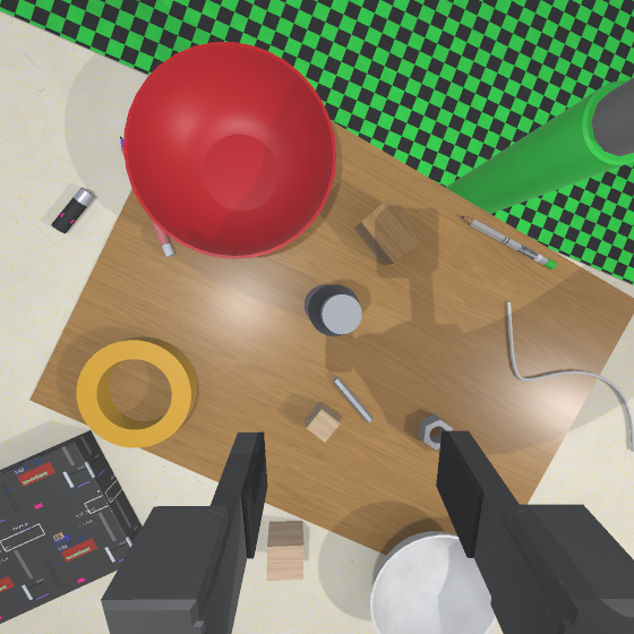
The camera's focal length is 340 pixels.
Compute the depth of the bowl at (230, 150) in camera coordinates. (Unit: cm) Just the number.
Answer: 36.4
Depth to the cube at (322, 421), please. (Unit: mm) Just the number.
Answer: 373
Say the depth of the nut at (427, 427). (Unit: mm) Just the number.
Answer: 395
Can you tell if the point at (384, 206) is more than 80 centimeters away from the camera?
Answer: No
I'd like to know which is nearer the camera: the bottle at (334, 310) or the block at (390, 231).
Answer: bottle
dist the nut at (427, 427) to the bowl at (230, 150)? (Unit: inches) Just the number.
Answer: 14.9
